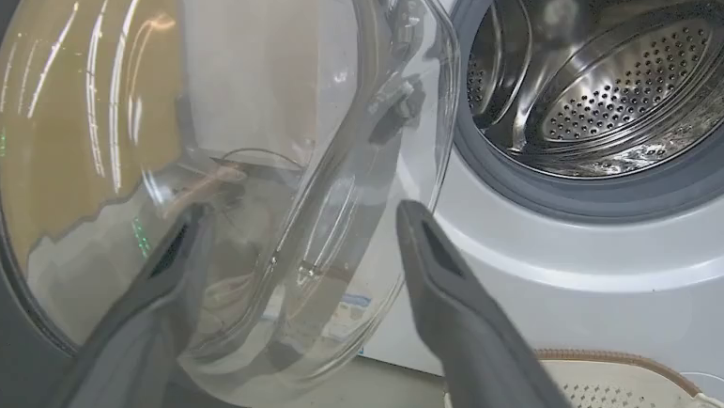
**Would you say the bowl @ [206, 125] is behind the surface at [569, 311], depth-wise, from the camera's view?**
no

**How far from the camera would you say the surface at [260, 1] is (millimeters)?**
212 mm

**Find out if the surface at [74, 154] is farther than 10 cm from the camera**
yes

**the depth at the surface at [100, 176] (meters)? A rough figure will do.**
0.19 m

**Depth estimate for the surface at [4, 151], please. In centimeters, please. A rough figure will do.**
17 cm

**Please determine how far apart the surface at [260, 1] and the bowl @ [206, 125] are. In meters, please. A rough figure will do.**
0.06 m

